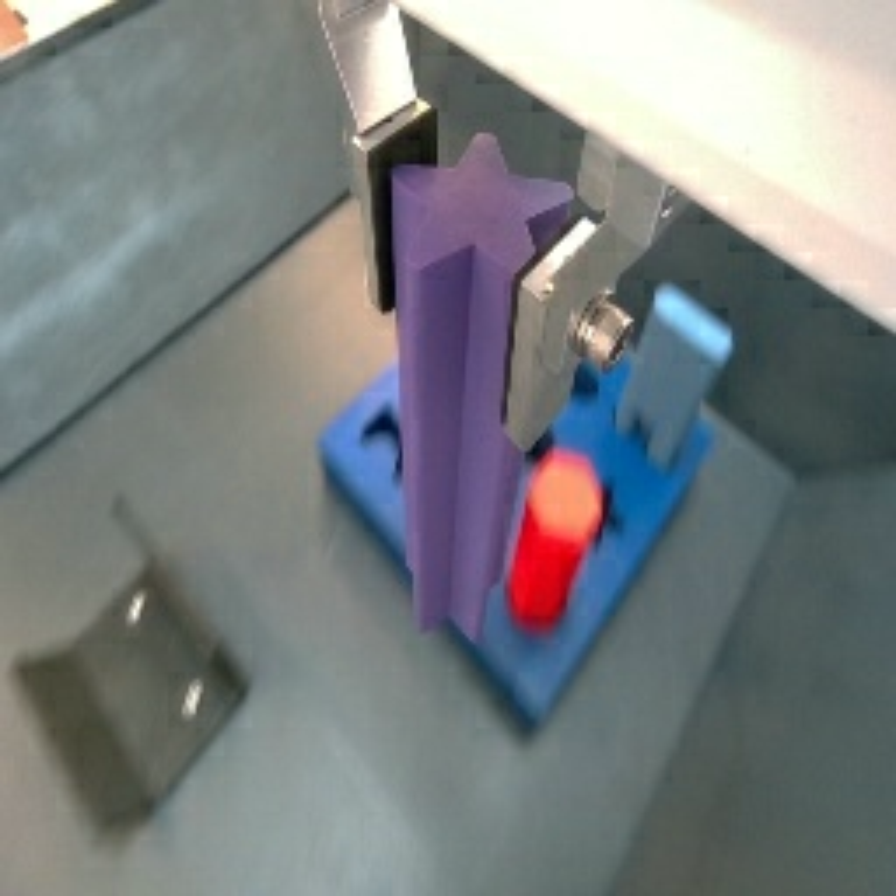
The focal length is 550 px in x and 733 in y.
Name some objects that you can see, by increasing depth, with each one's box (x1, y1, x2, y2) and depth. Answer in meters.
red block: [508, 448, 606, 630]; 0.293 m
light blue block: [616, 284, 732, 469]; 0.357 m
metal bracket: [14, 553, 248, 830]; 0.394 m
blue shape sorting board: [318, 364, 710, 724]; 0.430 m

